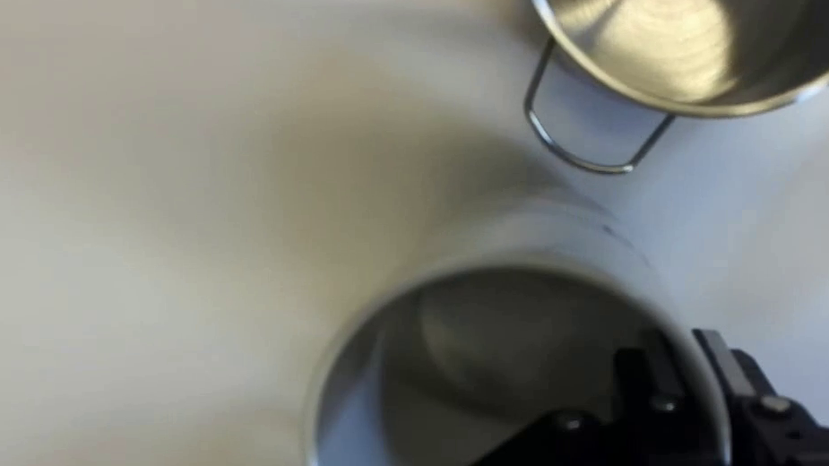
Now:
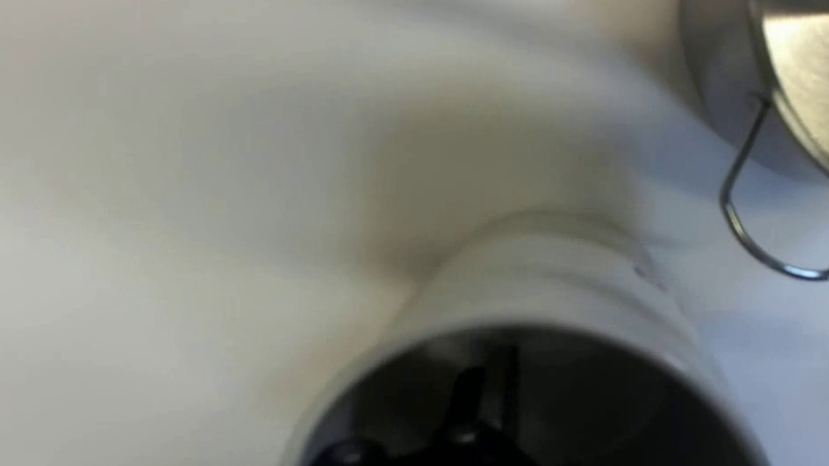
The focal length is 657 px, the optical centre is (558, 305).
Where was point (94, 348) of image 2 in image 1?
[60, 294]
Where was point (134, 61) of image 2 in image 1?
[75, 42]
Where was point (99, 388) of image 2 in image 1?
[67, 330]
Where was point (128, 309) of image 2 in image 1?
[86, 259]
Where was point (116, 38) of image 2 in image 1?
[59, 23]
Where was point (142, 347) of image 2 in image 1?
[101, 291]
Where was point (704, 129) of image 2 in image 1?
[568, 70]
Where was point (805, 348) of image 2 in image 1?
[677, 261]
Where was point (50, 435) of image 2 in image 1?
[28, 374]
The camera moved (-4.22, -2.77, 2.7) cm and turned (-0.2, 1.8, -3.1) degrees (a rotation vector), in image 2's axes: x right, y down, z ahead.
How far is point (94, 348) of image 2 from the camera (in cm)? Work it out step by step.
In image 1: (60, 294)
Lens distortion: small
With the camera's turn undone = (60, 294) rotated by (0.2, -1.8, 3.1) degrees = (28, 263)
Disparity in y = 263 − 348 = -85 px
Pixels from centre = 263 − 305 = -42 px
Depth = (focal length × move down − pixels from centre × move ahead) / disparity = (657 × (-2.77) − (-42) × 2.7) / (-85) = (-1819.89 − (-113.4)) / (-85) = -1706.49 / (-85) = 20.1 cm
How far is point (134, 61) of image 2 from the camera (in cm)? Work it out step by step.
In image 1: (75, 42)
Lens distortion: small
With the camera's turn undone = (75, 42) rotated by (0.2, -1.8, 3.1) degrees = (57, 6)
Disparity in x = 57 − 134 = -77 px
Pixels from centre = 57 − 558 = -501 px
Depth = (focal length × move right − pixels from centre × move ahead) / disparity = (657 × (-4.22) − (-501) × 2.7) / (-77) = (-2772.54 − (-1352.7)) / (-77) = -1419.84 / (-77) = 18.4 cm
